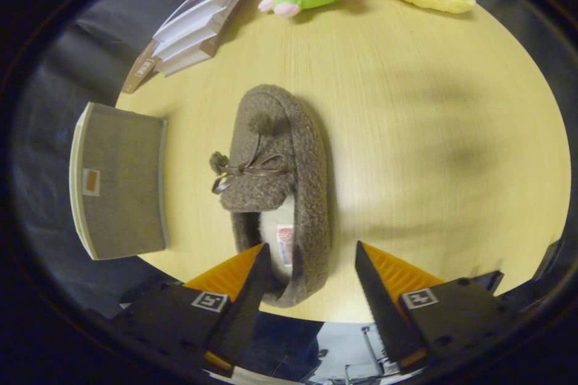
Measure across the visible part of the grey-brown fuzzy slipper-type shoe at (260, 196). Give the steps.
True size ≈ 8.9 cm
Endpoints: (221, 200), (326, 191)
Size in the image = √((326 - 221)² + (200 - 191)²) = 105 px
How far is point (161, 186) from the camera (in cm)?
29.0
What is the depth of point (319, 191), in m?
0.17
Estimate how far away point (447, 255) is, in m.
0.17
